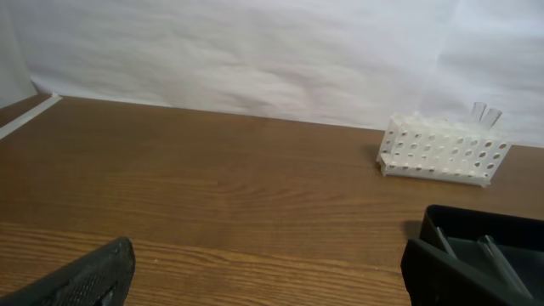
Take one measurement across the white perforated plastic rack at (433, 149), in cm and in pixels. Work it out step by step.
Actual span ≈ 18.8 cm
Edges: (385, 135), (507, 150)
Span in pixels = sqrt((507 - 385)^2 + (150 - 135)^2) = 123 px
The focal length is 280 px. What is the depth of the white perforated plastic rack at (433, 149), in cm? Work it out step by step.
Distance = focal length * actual span / span in pixels = 280 * 18.8 / 123 = 42.8 cm
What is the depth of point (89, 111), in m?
0.575
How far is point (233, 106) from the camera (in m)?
0.623
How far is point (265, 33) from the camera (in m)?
0.541
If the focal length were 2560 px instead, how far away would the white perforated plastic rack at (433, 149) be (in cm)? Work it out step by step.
Distance = focal length * actual span / span in pixels = 2560 * 18.8 / 123 = 391.3 cm
